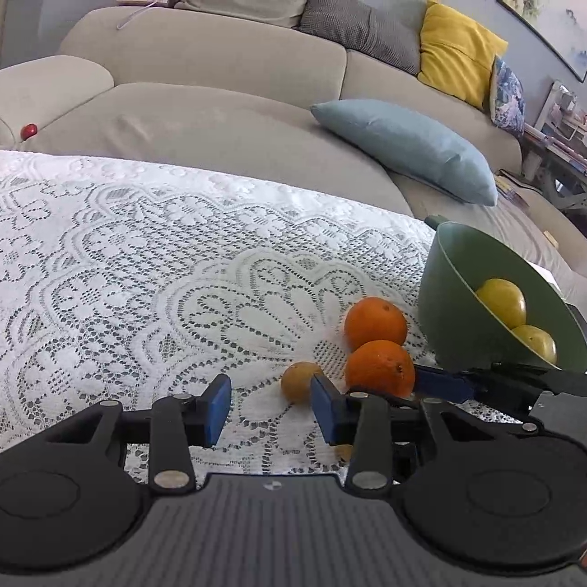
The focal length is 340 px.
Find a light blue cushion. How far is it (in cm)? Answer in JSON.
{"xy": [406, 145], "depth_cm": 61.1}
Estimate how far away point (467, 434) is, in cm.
7.5
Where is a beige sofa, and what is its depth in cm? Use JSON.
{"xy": [202, 109], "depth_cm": 60.0}
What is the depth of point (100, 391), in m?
0.172
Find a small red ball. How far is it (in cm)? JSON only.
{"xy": [30, 131], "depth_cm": 43.7}
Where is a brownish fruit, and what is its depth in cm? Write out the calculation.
Position in the image: (300, 382)
Endpoints: (288, 402), (309, 361)
Apparent size = sqrt((309 - 288)^2 + (402 - 361)^2) = 46 px
Physical size: about 2.8 cm
Depth = focal length * physical size / apparent size = 340 * 2.8 / 46 = 20.7 cm
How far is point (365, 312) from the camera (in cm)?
23.4
